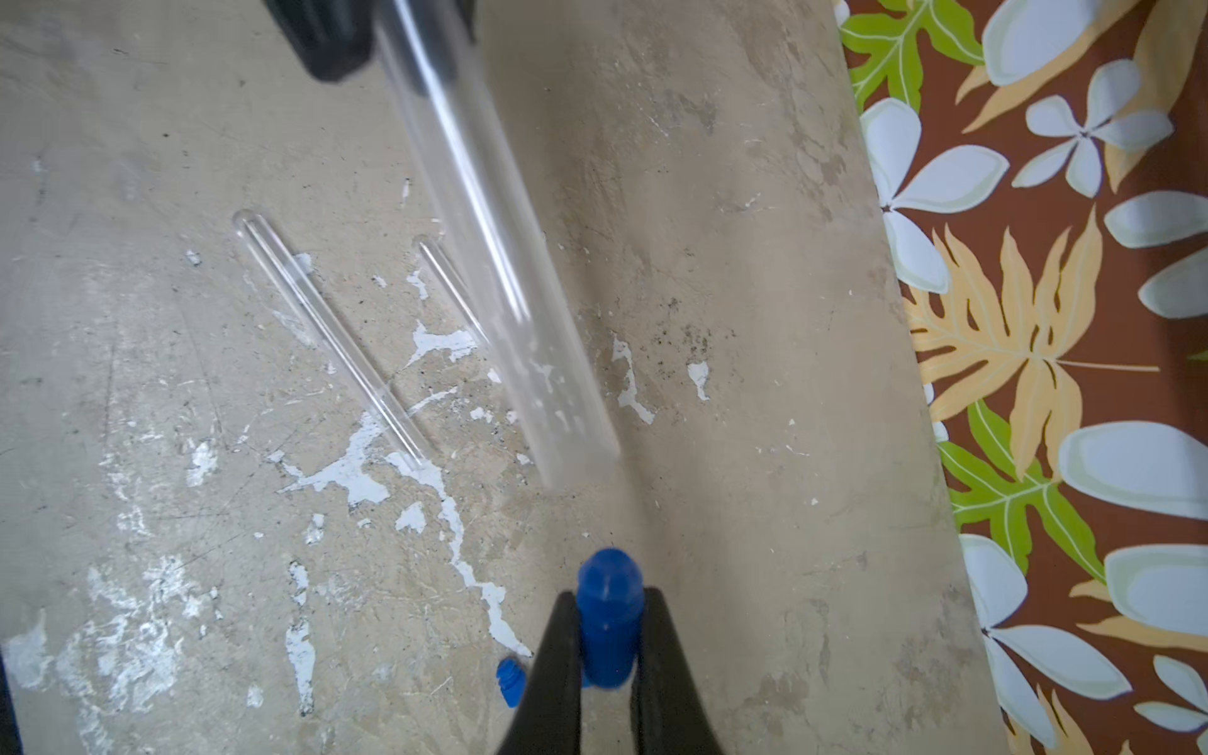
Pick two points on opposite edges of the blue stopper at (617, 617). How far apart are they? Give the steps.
Actual size ≈ 1.2 cm
Opposite edges: (580, 621), (641, 615)
Apparent size = √((641 - 580)² + (621 - 615)²) = 61 px
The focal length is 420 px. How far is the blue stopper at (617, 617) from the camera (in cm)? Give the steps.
Depth = focal length × actual size / apparent size = 420 × 1.2 / 61 = 8.3 cm
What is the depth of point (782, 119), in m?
0.429
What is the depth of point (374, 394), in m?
0.236
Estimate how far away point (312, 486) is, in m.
0.219
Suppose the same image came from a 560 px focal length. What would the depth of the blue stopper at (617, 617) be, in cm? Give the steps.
Depth = focal length × actual size / apparent size = 560 × 1.2 / 61 = 11.0 cm
